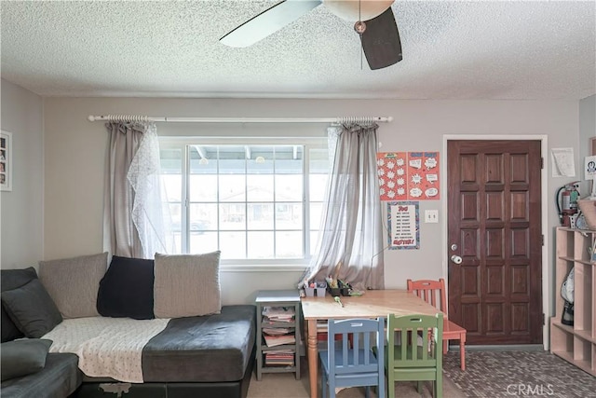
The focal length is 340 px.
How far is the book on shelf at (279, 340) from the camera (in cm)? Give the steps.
Endpoints: (264, 341), (295, 339)
Actual size ≈ 25.4 cm
Apparent size = √((295 - 264)² + (341 - 339)²) = 31 px
Distance from the camera = focal length × actual size / apparent size = 340 × 25.4 / 31 = 278.6 cm
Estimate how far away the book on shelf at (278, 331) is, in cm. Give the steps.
Endpoints: (262, 332), (294, 331)
Actual size ≈ 26.5 cm
Apparent size = √((294 - 262)² + (332 - 331)²) = 32 px
Distance from the camera = focal length × actual size / apparent size = 340 × 26.5 / 32 = 281.6 cm
